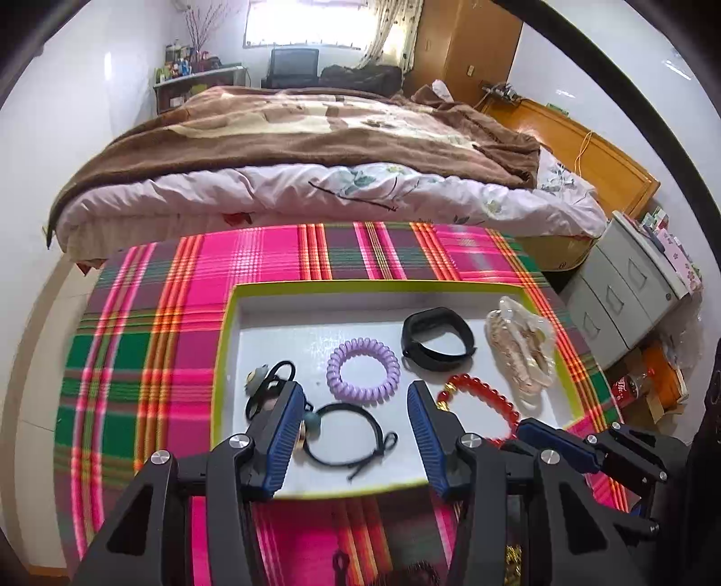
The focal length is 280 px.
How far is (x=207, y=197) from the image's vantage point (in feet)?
1.52

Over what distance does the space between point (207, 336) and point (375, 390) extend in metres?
0.14

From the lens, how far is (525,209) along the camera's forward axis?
25.62 inches

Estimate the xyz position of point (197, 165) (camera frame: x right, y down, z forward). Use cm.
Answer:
(-35.4, -33.2, 47.1)

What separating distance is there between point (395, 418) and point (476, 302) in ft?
0.46

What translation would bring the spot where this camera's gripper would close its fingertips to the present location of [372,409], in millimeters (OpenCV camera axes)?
(11, 32, 57)

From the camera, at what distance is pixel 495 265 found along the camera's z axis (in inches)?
12.78

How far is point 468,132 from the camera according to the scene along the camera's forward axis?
3.755 feet

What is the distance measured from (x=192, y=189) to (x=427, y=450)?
59.2 centimetres

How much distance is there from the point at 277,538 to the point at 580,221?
115.2 centimetres

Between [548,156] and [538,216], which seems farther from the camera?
[548,156]

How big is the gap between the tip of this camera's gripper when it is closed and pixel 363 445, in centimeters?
6.6

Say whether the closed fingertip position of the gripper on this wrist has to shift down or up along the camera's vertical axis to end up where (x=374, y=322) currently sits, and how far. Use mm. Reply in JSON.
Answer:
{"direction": "up", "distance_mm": 29}

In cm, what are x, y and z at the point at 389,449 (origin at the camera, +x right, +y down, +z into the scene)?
(2.1, 9.0, 17.1)

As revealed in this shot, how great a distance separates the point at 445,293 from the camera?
0.24 meters

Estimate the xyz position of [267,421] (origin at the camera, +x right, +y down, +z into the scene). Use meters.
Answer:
(-0.032, 0.038, 0.091)

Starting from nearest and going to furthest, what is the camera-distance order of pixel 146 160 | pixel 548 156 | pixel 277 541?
pixel 277 541, pixel 146 160, pixel 548 156

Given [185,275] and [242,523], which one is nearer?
[242,523]

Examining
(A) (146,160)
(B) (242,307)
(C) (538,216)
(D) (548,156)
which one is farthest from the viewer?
(D) (548,156)

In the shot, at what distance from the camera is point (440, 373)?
8.41 inches

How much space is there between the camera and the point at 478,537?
4.3 centimetres

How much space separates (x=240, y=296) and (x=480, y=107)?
7.327 ft

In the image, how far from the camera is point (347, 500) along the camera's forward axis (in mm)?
148

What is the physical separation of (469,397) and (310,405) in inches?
4.89

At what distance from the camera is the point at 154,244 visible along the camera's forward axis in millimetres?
261

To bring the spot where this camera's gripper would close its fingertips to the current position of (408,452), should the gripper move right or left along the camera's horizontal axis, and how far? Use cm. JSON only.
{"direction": "right", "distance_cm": 3.5}
